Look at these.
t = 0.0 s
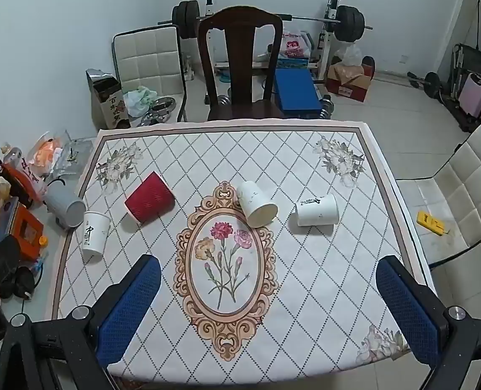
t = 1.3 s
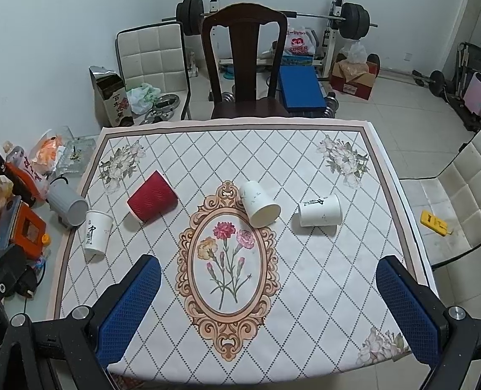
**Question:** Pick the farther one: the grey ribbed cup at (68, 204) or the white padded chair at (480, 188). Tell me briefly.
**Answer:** The white padded chair, I'd say.

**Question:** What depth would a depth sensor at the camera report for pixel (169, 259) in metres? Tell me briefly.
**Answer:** That's 0.522 m.

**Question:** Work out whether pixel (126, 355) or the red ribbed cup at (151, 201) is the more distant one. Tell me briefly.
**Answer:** The more distant is the red ribbed cup at (151, 201).

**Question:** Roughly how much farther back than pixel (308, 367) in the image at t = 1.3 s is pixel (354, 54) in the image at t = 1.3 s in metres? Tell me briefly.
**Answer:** Approximately 1.337 m.

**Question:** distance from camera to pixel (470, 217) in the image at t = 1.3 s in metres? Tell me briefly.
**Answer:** Around 0.748 m.

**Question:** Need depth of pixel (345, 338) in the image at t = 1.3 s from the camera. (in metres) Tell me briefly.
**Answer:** Roughly 0.410 m from the viewpoint.

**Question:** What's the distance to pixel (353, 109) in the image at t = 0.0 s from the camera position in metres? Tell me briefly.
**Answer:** It's 1.927 m away.

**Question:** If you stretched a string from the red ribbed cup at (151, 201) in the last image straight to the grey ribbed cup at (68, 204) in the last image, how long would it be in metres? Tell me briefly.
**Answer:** Best guess: 0.224 m.

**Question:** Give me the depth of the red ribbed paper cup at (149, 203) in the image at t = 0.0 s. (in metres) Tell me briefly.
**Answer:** Maybe 0.541 m.

